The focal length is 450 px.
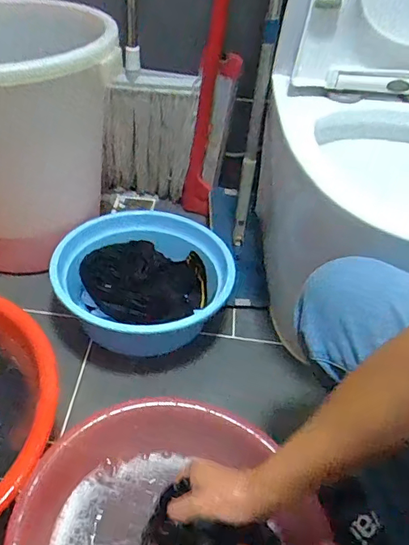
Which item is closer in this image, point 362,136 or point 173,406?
point 173,406

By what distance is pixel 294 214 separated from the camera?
962 millimetres

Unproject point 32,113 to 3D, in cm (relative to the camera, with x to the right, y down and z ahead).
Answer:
(-46.3, -41.5, 117.7)

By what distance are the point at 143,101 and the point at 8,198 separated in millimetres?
477

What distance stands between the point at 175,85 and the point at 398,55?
1.702ft

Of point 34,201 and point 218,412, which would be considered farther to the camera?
point 34,201

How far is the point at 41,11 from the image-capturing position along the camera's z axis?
1.119 m

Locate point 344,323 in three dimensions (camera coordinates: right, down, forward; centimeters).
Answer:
(15.5, 6.3, 54.6)

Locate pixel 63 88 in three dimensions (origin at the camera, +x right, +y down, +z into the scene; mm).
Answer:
(-375, -472, 1172)

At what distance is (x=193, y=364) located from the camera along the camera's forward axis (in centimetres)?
92.5

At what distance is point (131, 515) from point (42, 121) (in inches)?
39.80

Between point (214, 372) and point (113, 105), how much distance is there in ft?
2.573

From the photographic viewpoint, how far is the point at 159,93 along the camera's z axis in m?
1.218

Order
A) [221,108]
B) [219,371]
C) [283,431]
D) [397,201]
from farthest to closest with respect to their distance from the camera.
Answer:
[221,108] → [397,201] → [219,371] → [283,431]

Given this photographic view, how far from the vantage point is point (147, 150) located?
1.349m

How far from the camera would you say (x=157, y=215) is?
1.084 metres

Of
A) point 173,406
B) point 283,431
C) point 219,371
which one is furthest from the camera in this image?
point 219,371

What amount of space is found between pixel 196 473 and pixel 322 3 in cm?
83.8

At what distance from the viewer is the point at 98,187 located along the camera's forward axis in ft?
4.630

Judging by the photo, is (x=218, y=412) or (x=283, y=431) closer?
(x=218, y=412)

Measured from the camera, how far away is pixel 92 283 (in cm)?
93.9

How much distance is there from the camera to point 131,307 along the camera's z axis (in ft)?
3.067

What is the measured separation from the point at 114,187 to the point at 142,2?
1.596 ft
